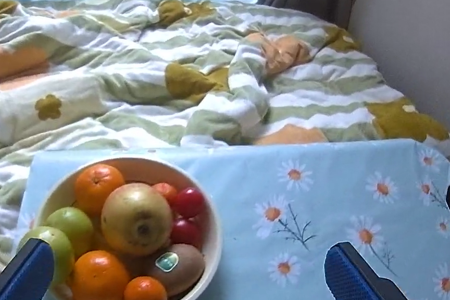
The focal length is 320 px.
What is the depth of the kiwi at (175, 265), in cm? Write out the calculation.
Real size ≈ 4.4 cm
Edge pixels: (161, 251), (194, 284)
Apparent size = sqrt((194 - 161)^2 + (284 - 251)^2) = 47 px
Depth = focal length * real size / apparent size = 320 * 4.4 / 47 = 30.0 cm
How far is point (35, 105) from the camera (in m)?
0.692
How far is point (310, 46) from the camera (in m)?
1.001
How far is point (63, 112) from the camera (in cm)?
71.2
